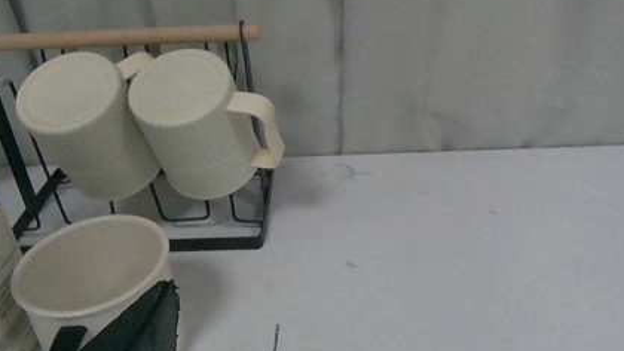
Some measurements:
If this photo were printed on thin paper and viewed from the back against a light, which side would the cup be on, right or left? right
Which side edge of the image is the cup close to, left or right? left
